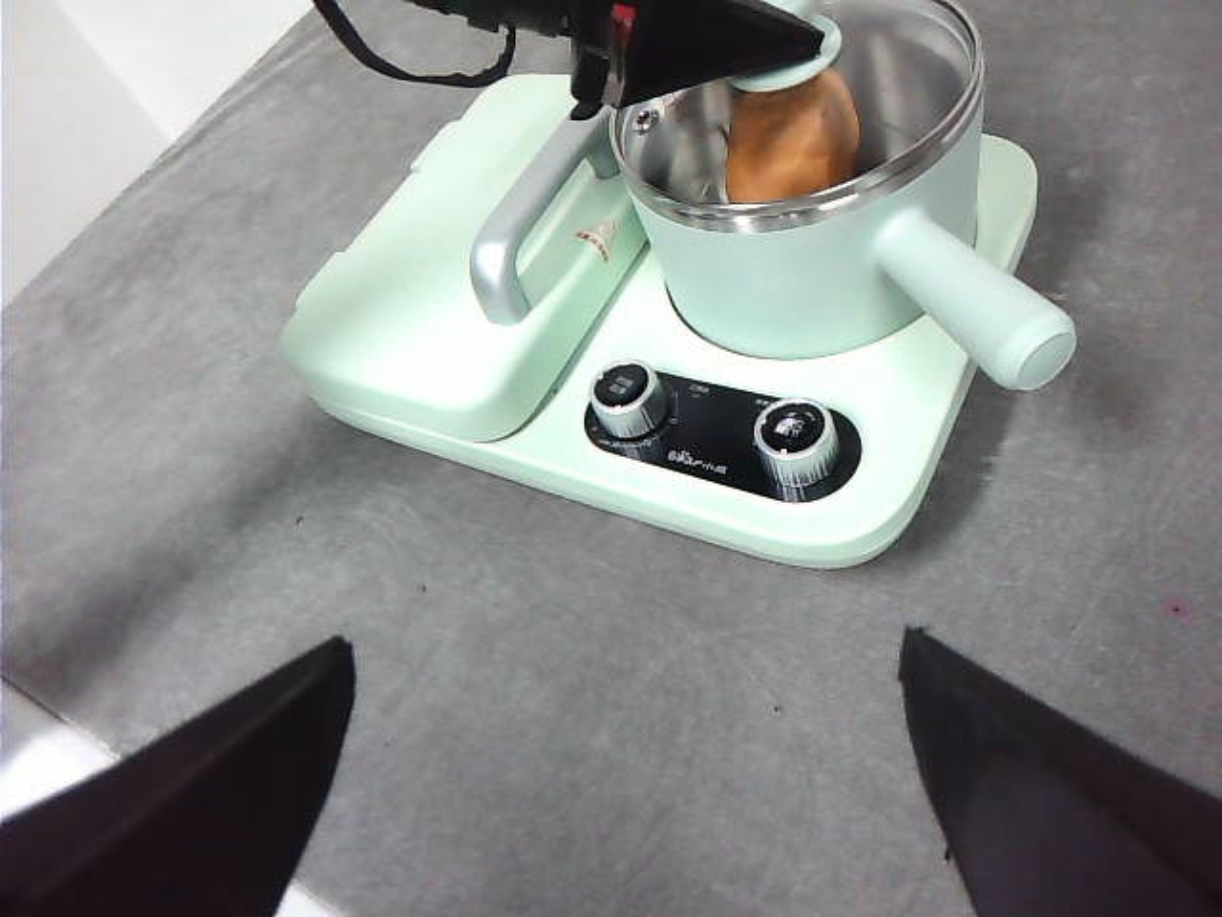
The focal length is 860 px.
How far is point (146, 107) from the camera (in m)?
1.370
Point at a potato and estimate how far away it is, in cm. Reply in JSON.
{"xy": [791, 136], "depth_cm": 36.4}
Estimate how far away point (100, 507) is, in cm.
57.0
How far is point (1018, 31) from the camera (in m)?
0.570
